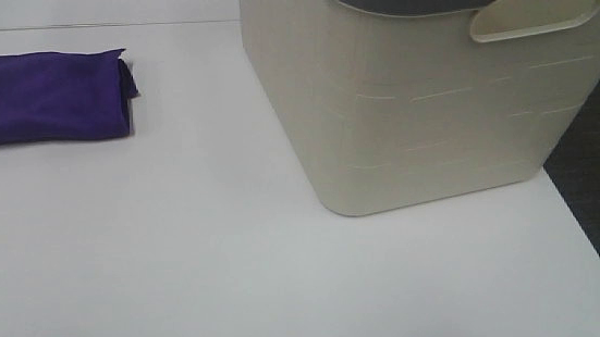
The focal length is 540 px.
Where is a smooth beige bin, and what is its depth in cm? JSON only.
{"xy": [415, 109], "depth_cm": 37.0}
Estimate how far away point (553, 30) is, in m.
0.344
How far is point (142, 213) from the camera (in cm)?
46.2
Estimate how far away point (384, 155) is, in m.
0.400
